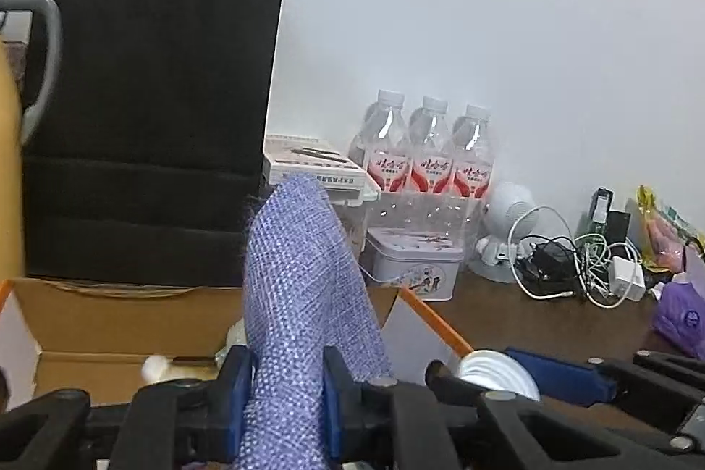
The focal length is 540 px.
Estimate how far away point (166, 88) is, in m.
0.52
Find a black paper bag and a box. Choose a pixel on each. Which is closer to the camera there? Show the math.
Black paper bag: at (142, 161), depth ≈ 53.2 cm
Box: at (423, 262), depth ≈ 59.7 cm
Depths: 53.2 < 59.7
Closer to the camera: black paper bag
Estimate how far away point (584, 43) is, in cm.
69.4
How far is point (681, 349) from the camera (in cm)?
53.2
